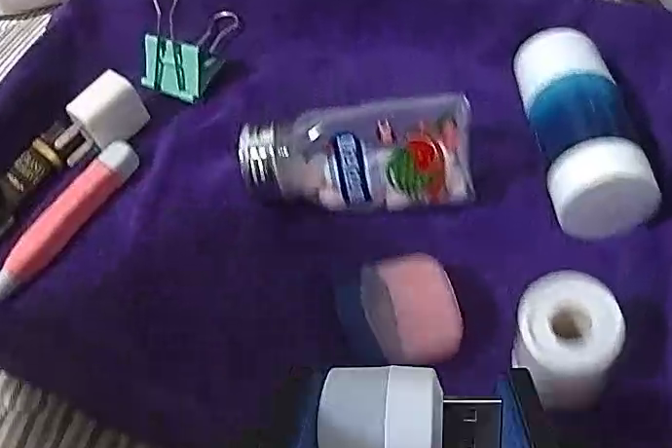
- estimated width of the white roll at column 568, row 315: 29 millimeters.
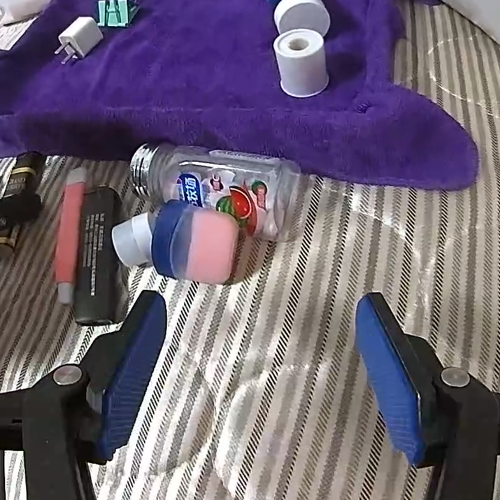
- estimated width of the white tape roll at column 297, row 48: 27 millimeters.
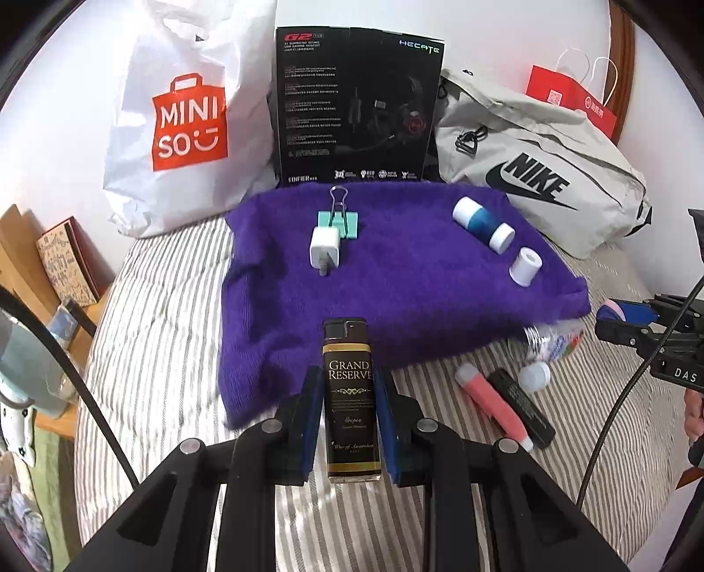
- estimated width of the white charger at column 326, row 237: 26 millimeters.
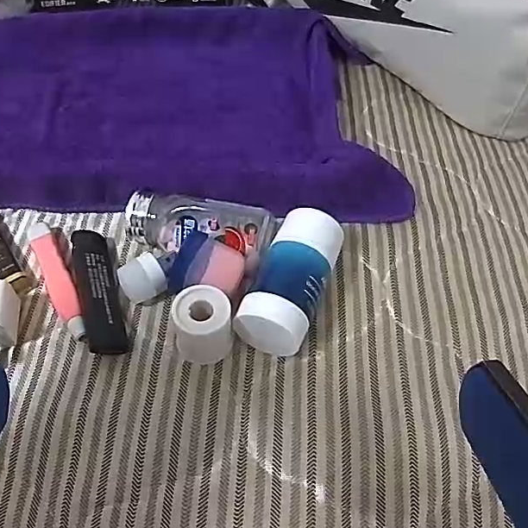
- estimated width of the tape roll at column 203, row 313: 28 millimeters.
